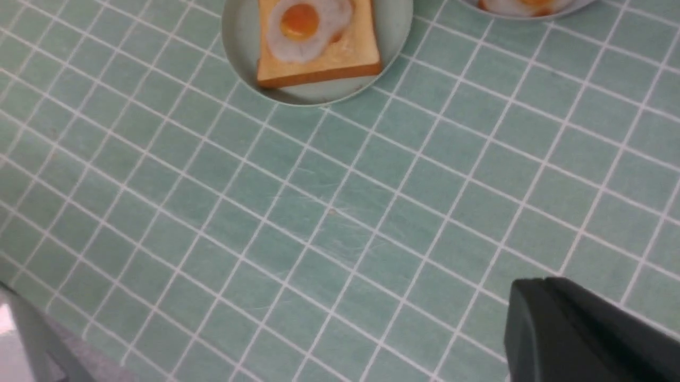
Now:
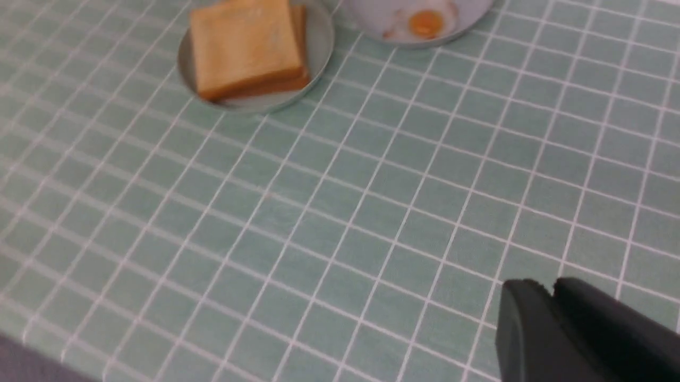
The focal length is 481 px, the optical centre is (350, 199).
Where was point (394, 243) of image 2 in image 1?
[478, 289]
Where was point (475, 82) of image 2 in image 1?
[597, 78]
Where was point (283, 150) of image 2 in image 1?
[350, 153]
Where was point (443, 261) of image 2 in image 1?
hidden
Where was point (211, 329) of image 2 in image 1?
[270, 363]
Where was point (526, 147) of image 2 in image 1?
[658, 179]
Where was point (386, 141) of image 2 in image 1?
[475, 153]
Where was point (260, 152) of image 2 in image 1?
[322, 153]
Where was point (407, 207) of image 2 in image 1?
[497, 244]
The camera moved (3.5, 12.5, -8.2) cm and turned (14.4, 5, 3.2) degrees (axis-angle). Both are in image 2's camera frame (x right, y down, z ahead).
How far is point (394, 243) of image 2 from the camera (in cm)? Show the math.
In image 1: (478, 289)
Lens distortion: small
Corrected for the turn = (478, 289) rotated by (-14.4, -5, -3.2) degrees = (451, 413)
Shift in y = 413 - 243 = 170 px
Pixels from centre = 413 - 199 = 214 px
Depth = (focal length * move down - pixels from centre * move ahead) / shift = (481 * 12.5 - 214 * (-8.2)) / 170 = (6012.5 - (-1754.8)) / 170 = 7767.3 / 170 = 45.7 cm
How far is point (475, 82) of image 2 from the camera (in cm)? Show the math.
In image 1: (597, 78)
Lens distortion: small
Corrected for the turn = (597, 78) rotated by (-14.4, -5, -3.2) degrees = (536, 192)
Shift in y = 192 - 82 = 110 px
Pixels from centre = 192 - 199 = -7 px
Depth = (focal length * move down - pixels from centre * move ahead) / shift = (481 * 12.5 - (-7) * (-8.2)) / 110 = (6012.5 - 57.4) / 110 = 5955.1 / 110 = 54.1 cm
